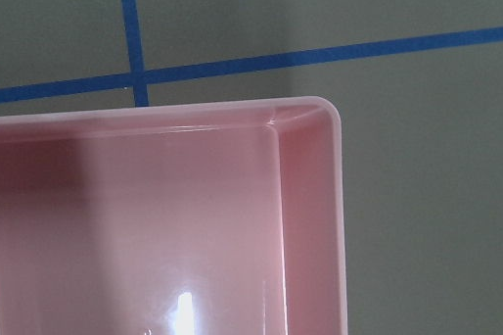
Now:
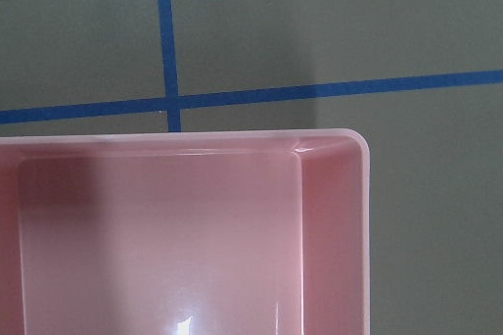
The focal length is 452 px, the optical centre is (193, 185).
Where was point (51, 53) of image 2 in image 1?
[6, 30]
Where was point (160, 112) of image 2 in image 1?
[126, 88]
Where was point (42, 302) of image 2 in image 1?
[13, 294]
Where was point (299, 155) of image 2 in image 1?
[276, 127]
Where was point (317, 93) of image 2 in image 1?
[293, 61]
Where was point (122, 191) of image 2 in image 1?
[90, 175]
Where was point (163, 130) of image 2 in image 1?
[131, 108]
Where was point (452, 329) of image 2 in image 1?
[444, 305]
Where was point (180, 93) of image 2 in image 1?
[146, 67]
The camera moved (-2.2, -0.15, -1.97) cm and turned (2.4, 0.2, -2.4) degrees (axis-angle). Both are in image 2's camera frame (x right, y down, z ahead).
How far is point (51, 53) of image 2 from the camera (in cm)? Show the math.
In image 1: (6, 30)
Lens distortion: small
Without the rotation = (6, 30) rotated by (-2.4, -0.2, 2.4) degrees = (13, 43)
Disparity in x = 13 - 51 = -38 px
Pixels from centre = 13 - 193 = -180 px
Depth = (focal length * move right - pixels from centre * move ahead) / disparity = (452 * (-2.2) - (-180) * (-1.97)) / (-38) = (-994.4 - 354.6) / (-38) = -1349 / (-38) = 35.5 cm
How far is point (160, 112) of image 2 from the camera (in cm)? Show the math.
In image 1: (126, 88)
Lens distortion: small
Without the rotation = (126, 88) rotated by (-2.4, -0.2, 2.4) degrees = (129, 105)
Disparity in x = 129 - 160 = -31 px
Pixels from centre = 129 - 193 = -64 px
Depth = (focal length * move right - pixels from centre * move ahead) / disparity = (452 * (-2.2) - (-64) * (-1.97)) / (-31) = (-994.4 - 126.08) / (-31) = -1120.48 / (-31) = 36.1 cm
